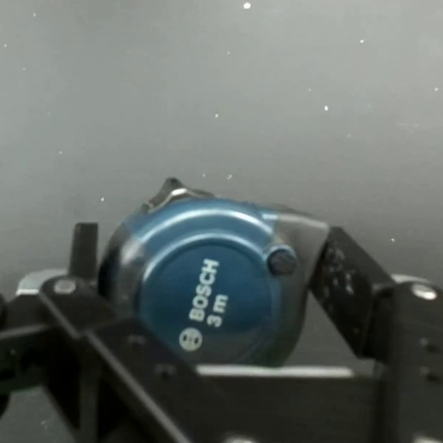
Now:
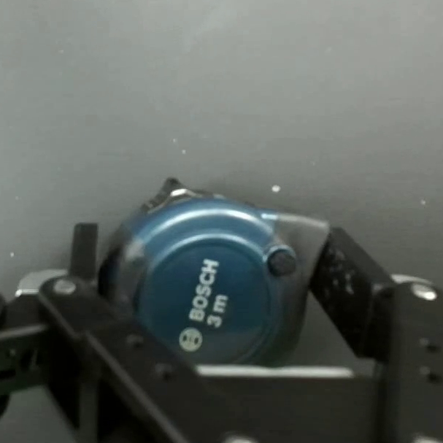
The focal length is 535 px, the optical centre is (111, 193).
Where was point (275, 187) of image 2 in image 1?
[246, 5]
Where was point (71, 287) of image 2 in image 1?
on the gripper
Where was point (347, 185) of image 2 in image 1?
[303, 14]
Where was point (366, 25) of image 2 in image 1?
out of view
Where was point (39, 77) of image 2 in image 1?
out of view
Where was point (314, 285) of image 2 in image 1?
on the gripper
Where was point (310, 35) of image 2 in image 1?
out of view
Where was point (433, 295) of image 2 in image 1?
on the gripper
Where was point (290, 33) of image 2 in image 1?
out of view
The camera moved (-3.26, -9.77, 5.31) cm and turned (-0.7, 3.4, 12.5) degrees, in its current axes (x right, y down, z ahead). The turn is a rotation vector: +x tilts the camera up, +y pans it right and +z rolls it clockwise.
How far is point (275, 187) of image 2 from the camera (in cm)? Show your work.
Match in image 1: (246, 5)
Lens distortion: small
Corrected for the turn = (246, 5) rotated by (0.7, -3.4, -12.5) degrees = (169, -21)
Parallax in y = -21 - 187 = -208 px
Pixels from centre = -21 - 193 = -214 px
Depth = (focal length * move down - pixels from centre * move ahead) / parallax = (535 * (-9.77) - (-214) * 5.31) / (-208) = (-5226.95 - (-1136.34)) / (-208) = -4090.61 / (-208) = 19.7 cm
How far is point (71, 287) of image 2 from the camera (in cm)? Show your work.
Match in image 1: it moves with the camera, so can't triangulate
Depth by eye: about 12.1 cm
